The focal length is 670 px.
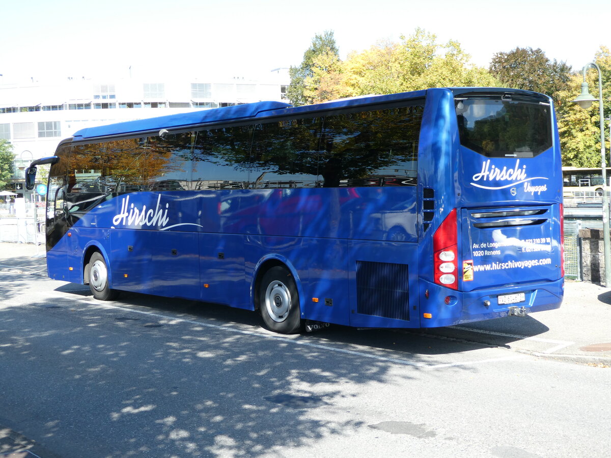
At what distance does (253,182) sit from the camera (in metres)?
10.5

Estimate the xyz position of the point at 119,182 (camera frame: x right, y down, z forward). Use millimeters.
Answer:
(-3657, -908, 13281)

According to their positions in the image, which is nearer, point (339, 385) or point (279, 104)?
point (339, 385)

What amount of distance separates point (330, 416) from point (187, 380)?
2.12 meters

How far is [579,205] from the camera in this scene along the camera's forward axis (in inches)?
1634

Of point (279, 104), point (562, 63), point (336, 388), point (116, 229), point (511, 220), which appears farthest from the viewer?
point (562, 63)

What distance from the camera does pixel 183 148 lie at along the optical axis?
11836 mm

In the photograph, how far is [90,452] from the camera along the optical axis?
18.0ft

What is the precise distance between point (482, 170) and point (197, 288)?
221 inches

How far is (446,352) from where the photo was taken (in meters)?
8.95

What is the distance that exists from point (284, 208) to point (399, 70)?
3347 cm

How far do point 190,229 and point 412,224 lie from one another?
4856 millimetres

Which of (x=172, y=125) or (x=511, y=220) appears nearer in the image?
(x=511, y=220)

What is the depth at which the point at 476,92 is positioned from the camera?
8297 mm

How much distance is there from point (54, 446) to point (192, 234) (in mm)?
6264

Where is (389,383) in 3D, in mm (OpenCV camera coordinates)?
(916, 1686, 7328)

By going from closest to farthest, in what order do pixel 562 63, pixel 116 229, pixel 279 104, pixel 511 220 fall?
pixel 511 220 < pixel 279 104 < pixel 116 229 < pixel 562 63

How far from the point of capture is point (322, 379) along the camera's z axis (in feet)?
24.8

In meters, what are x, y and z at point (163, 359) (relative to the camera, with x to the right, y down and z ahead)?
(-1.85, 1.69, 8.77)

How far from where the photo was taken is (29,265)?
2300 cm

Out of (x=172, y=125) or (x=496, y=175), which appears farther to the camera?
(x=172, y=125)

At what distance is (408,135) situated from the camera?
8.31m

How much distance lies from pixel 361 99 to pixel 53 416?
17.4 ft
